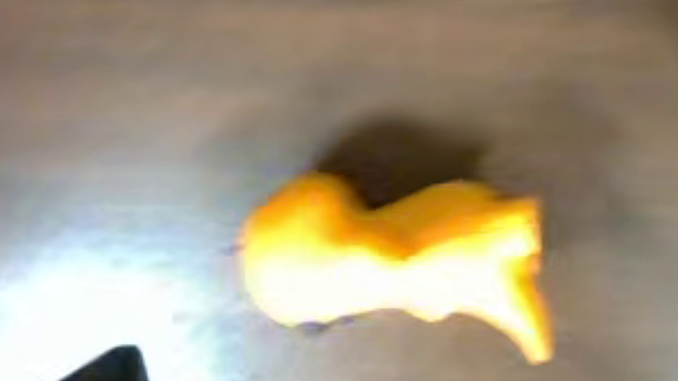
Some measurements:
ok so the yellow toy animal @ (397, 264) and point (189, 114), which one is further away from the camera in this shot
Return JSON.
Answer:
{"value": "point (189, 114)"}
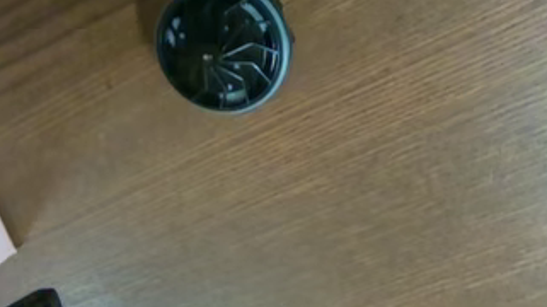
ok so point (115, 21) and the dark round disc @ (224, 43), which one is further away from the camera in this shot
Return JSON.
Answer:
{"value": "point (115, 21)"}
